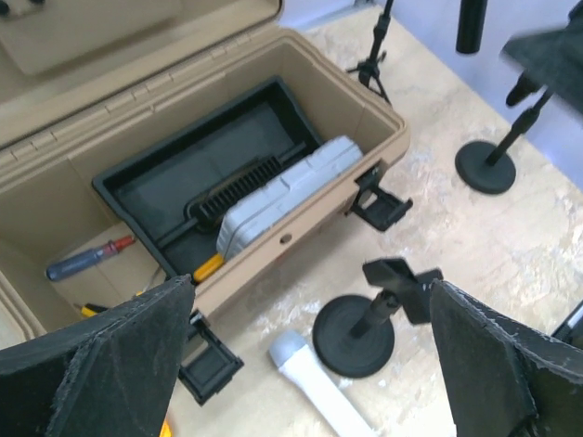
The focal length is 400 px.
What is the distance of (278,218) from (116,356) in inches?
13.30

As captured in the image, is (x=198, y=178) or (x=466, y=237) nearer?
(x=198, y=178)

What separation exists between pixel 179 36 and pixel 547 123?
653 mm

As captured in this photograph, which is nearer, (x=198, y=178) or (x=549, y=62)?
(x=549, y=62)

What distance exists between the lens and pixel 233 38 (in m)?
0.515

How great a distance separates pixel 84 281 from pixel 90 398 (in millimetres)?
497

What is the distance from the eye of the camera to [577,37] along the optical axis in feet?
0.692

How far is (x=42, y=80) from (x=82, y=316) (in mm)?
269

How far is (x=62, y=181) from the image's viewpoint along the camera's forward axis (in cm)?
44.9

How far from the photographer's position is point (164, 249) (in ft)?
1.683

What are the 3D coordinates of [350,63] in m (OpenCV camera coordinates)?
(0.117, -0.304, 0.774)

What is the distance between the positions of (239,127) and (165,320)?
484 mm

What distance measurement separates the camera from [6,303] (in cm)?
35.4

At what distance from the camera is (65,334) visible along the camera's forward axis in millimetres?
96

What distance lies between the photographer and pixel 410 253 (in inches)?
23.27

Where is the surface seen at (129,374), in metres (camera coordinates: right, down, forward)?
(-0.039, 0.038, 0.102)

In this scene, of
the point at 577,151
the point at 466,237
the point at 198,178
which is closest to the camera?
the point at 198,178

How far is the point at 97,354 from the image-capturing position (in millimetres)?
88

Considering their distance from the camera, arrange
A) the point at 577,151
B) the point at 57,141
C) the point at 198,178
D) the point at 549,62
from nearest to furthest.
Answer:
the point at 549,62 < the point at 57,141 < the point at 198,178 < the point at 577,151

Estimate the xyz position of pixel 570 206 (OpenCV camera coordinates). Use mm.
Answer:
(494, -22, 654)

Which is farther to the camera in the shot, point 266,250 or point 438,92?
point 438,92

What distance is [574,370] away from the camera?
6.3 cm

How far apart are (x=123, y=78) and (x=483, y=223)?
0.550 m
